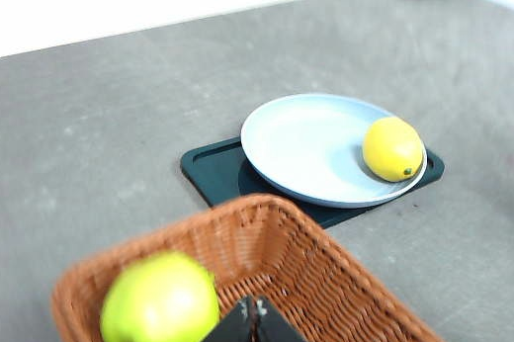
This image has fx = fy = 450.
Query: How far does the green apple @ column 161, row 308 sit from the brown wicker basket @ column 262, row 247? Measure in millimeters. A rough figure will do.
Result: about 133 millimetres
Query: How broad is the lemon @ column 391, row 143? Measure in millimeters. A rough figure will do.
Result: about 65 millimetres
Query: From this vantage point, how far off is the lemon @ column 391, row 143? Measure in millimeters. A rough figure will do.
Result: about 458 millimetres
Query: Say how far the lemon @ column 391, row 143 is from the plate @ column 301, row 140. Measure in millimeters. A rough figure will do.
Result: about 113 millimetres
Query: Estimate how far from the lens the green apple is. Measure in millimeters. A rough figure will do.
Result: about 271 millimetres
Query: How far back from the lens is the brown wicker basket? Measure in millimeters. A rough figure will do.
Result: about 383 millimetres
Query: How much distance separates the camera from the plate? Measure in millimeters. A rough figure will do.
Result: about 532 millimetres
